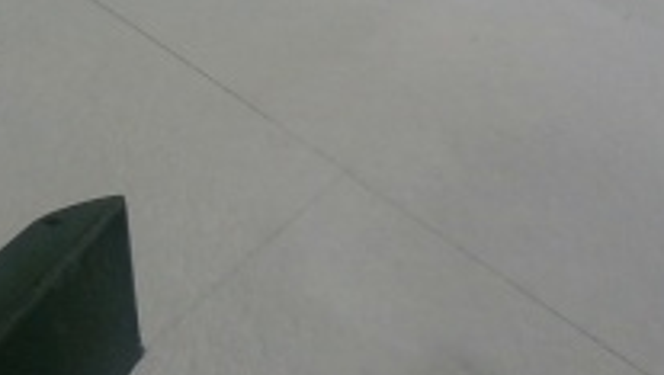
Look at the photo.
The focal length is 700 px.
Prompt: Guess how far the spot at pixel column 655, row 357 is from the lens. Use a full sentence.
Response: The spot at pixel column 655, row 357 appears at a camera distance of 142 mm.

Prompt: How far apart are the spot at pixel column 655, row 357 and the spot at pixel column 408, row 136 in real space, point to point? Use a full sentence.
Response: The estimated distance from the spot at pixel column 408, row 136 to the spot at pixel column 655, row 357 is 81 mm.

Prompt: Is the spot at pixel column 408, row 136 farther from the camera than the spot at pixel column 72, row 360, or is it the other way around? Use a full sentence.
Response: Comparing the spot at pixel column 408, row 136 with the spot at pixel column 72, row 360, the object at greater depth is the spot at pixel column 408, row 136.

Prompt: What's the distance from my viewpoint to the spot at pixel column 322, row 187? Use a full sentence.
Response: From where the picture was taken, the spot at pixel column 322, row 187 is about 179 mm away.

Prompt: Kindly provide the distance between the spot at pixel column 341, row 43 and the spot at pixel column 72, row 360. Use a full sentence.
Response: Taking depth into account, the spot at pixel column 341, row 43 and the spot at pixel column 72, row 360 are 152 mm apart.

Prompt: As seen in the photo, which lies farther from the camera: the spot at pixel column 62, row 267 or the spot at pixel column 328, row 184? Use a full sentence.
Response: Between the spot at pixel column 62, row 267 and the spot at pixel column 328, row 184, the greater distance from the camera belongs to the spot at pixel column 328, row 184.

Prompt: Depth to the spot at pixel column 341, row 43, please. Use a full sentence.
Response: The distance between the camera and the spot at pixel column 341, row 43 comes out to 212 mm.

